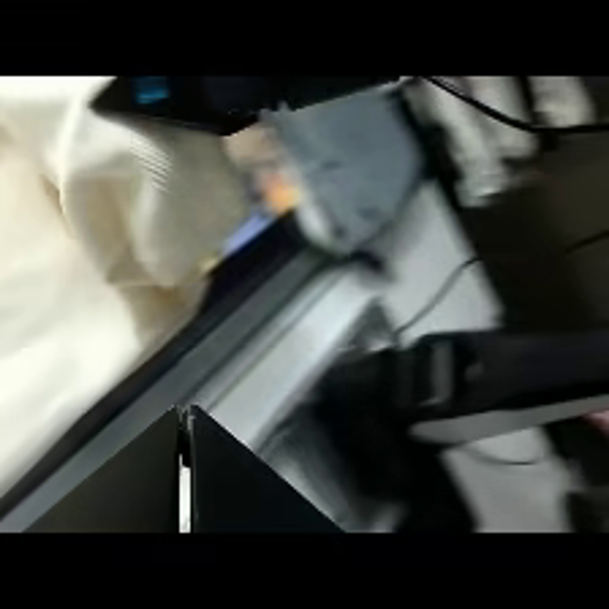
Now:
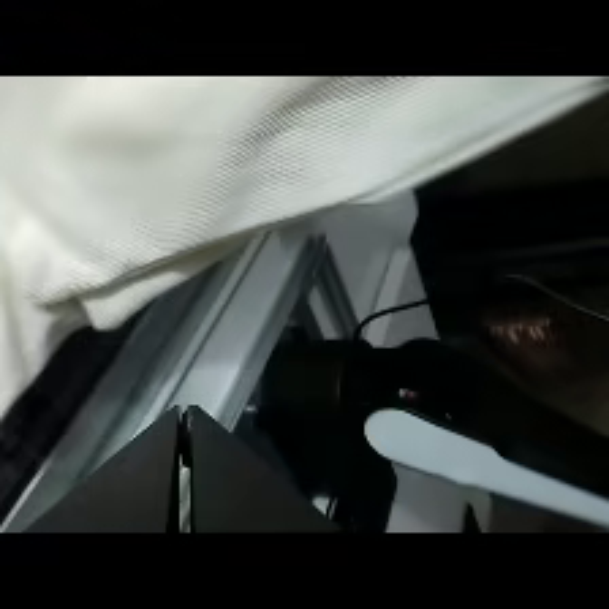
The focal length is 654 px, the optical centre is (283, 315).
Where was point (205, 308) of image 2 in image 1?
[281, 289]
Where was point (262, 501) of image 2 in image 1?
on the gripper
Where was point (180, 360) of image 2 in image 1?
[260, 319]
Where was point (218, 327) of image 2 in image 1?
[292, 306]
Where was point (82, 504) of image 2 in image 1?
on the gripper
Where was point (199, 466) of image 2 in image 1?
on the gripper
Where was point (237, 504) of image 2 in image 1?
on the gripper
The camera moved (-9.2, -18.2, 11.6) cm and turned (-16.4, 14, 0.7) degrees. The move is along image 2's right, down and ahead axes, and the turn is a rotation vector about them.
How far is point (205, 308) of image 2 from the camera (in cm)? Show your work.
Match in image 1: (281, 289)
Lens distortion: small
Without the rotation = (281, 289) rotated by (16.4, -14, -0.7) degrees = (110, 90)
Shift in y = 90 - 308 = -218 px
Pixels from centre = 90 - 315 = -225 px
Depth = (focal length * move down - pixels from centre * move ahead) / shift = (654 * (-18.2) - (-225) * 11.6) / (-218) = (-11902.8 - (-2610)) / (-218) = -9292.8 / (-218) = 42.6 cm
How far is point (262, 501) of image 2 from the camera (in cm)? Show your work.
Match in image 1: it moves with the camera, so can't triangulate
Depth ≈ 10.9 cm
